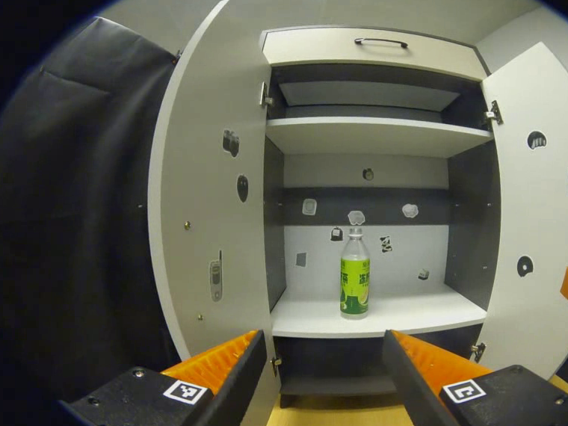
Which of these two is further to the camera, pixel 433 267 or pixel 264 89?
pixel 433 267

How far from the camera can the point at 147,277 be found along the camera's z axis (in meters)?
0.662

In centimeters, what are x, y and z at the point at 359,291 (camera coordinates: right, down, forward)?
(14.9, 18.2, 44.1)

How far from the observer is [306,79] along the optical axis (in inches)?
19.38

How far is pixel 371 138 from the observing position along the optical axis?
498mm

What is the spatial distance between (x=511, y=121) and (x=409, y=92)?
0.305 m

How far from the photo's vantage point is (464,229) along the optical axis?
1.623ft

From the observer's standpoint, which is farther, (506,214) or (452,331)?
(452,331)

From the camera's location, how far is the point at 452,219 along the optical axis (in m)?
0.568

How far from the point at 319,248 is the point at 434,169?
44.6 centimetres

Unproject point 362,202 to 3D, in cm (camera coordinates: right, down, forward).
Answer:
(21.8, -3.4, 64.5)

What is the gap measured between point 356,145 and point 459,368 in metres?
0.579

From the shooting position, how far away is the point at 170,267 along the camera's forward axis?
0.161 m

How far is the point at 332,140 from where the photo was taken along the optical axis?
53.4 cm

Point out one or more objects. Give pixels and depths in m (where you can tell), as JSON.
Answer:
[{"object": "open cabinet", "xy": [371, 47]}, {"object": "bottle", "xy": [354, 276], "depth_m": 0.442}]

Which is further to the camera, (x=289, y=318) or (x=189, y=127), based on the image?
(x=289, y=318)

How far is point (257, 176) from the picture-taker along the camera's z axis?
38.6cm

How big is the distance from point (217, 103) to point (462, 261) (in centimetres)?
66.7
